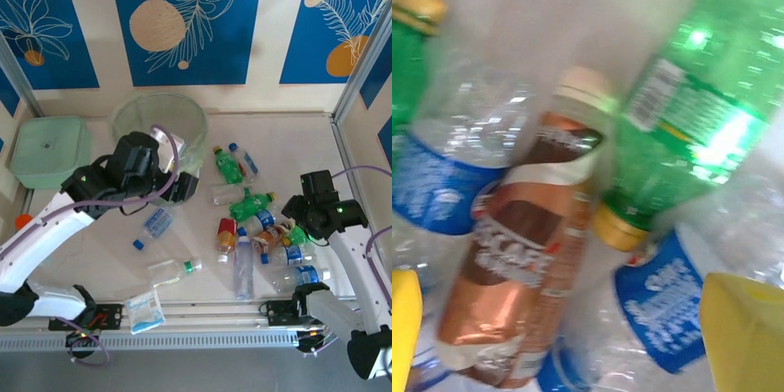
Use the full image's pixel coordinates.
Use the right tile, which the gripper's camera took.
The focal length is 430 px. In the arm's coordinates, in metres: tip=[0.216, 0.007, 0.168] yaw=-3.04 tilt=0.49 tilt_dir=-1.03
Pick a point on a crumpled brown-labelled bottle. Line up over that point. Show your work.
Crumpled brown-labelled bottle: at (525, 283)
Spot straight below the gripper: (616, 200)
Error right in the image ≈ -0.040 m
Error up in the image ≈ -0.036 m
Image right, in the arm's axes = (cos(yaw), sin(yaw)) = (cos(-3.04), sin(-3.04)) = (-0.995, -0.101)
Image up, in the arm's axes = (-sin(yaw), cos(yaw)) = (0.101, -0.995)
Move = error right × image right + error up × image up = -0.040 × (-0.995, -0.101) + (-0.036) × (0.101, -0.995) = (0.036, 0.040) m
New position = tip + move = (0.216, 0.007) + (0.036, 0.040) = (0.252, 0.047) m
Length of the move = √(0.036² + 0.040²) = 0.054 m
Lined up already (within 0.02 m)? 0.054 ≥ 0.02, so no
